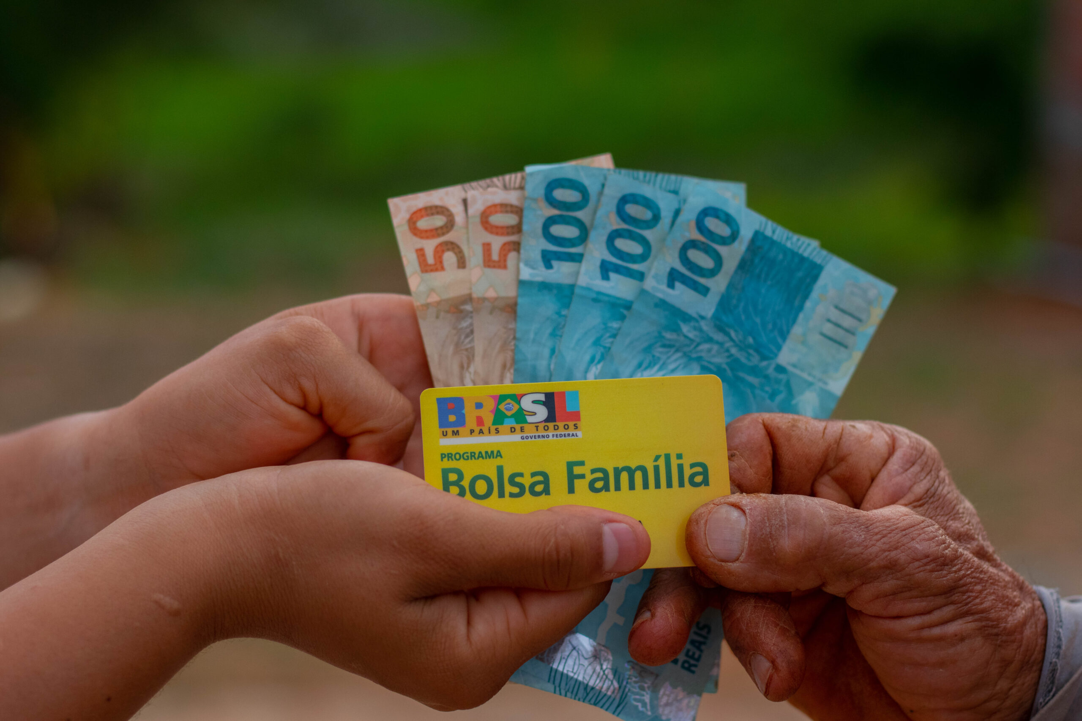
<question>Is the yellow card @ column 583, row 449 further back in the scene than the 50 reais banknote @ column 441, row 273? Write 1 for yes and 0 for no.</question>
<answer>0</answer>
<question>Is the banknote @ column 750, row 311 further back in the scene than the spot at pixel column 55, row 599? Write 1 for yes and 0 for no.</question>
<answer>1</answer>
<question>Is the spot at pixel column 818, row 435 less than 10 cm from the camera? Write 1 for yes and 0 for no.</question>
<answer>0</answer>
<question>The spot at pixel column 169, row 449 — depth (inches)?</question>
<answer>11 in</answer>
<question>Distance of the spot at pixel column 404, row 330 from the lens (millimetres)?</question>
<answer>299 mm</answer>
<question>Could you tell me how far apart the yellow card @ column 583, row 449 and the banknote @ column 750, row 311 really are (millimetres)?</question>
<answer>82 mm</answer>
